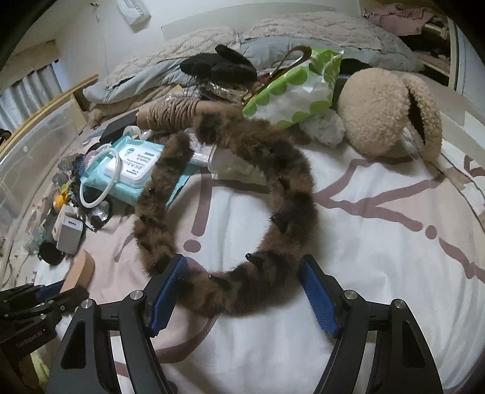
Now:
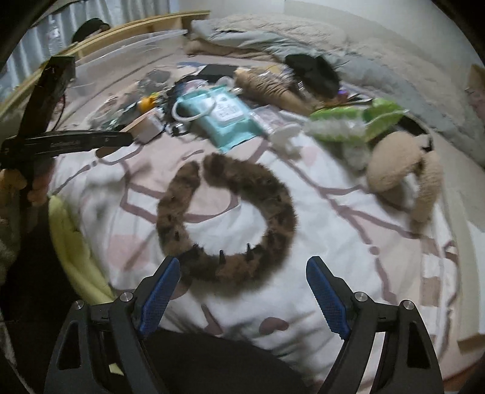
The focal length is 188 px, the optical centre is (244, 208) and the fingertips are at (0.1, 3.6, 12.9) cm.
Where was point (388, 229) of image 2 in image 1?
[419, 193]
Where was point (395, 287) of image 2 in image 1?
[468, 254]
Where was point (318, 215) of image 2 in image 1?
[343, 238]
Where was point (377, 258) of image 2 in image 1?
[439, 238]
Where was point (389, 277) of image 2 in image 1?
[460, 248]
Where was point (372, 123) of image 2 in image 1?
[324, 78]
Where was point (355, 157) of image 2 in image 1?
[328, 130]
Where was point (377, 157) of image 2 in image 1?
[353, 115]
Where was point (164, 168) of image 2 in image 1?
[101, 286]
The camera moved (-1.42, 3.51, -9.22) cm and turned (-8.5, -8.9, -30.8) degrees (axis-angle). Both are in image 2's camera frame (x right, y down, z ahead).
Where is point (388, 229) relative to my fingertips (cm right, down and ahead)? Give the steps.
Same point in image 1: (419, 193)
Lens distortion: too large to triangulate
Depth ≈ 18.5 cm
Right of the camera ≈ 18.2 cm
Down from the camera ≈ 2.6 cm
From the fingertips = (right, down, depth) - fingertips = (18.2, 2.6, 18.5) - (0.1, 3.6, 12.9) = (18.1, -1.0, 5.6) cm
If I closed now, would that point be between the fingertips? no
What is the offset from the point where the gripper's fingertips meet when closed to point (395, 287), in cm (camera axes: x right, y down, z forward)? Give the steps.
Same point in image 1: (468, 254)
Lens distortion: too large to triangulate
Depth ≈ 13.6 cm
Right of the camera ≈ 15.9 cm
Down from the camera ≈ 8.3 cm
From the fingertips = (right, down, depth) - fingertips = (15.9, 8.3, 13.6) - (0.1, 3.6, 12.9) = (15.8, 4.7, 0.7) cm
If I closed now, would that point be between the fingertips? no
